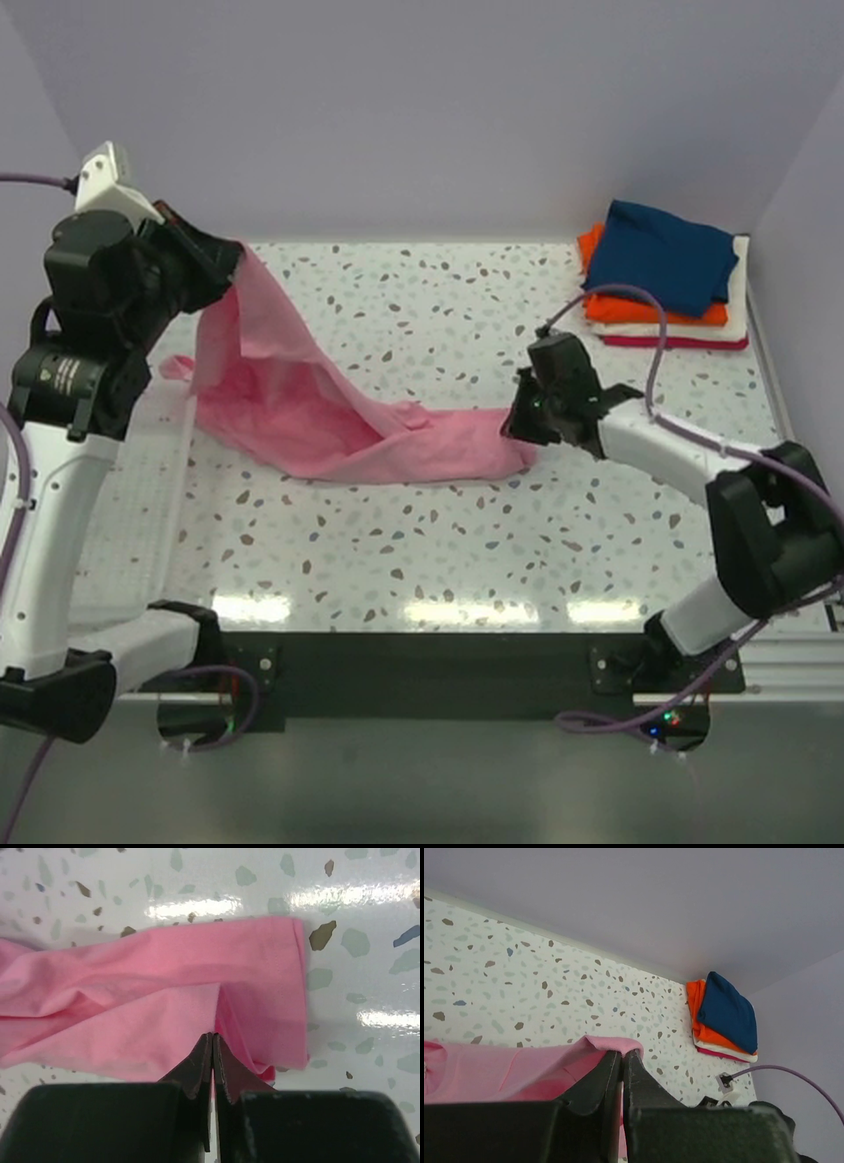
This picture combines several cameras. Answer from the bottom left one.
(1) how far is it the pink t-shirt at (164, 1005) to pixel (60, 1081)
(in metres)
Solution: 0.222 m
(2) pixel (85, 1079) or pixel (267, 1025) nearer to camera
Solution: pixel (267, 1025)
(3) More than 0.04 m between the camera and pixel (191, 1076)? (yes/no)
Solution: yes
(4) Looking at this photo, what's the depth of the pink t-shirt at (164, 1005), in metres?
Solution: 0.186 m
